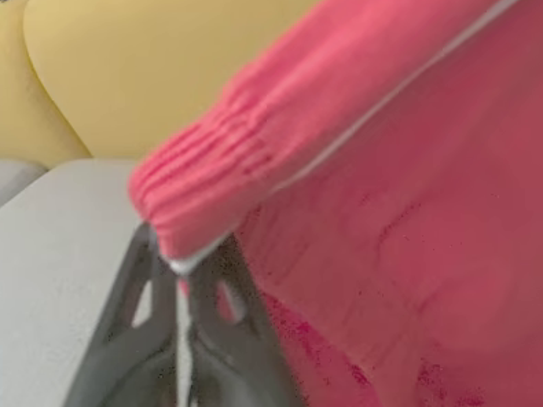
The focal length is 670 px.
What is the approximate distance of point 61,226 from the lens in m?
1.034

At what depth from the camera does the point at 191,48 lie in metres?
0.934

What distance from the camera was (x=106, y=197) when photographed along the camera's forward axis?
1.050 m

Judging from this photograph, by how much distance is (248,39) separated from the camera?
33.36 inches

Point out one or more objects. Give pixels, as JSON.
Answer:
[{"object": "red cloth", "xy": [535, 211]}]

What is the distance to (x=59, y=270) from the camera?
88.8cm
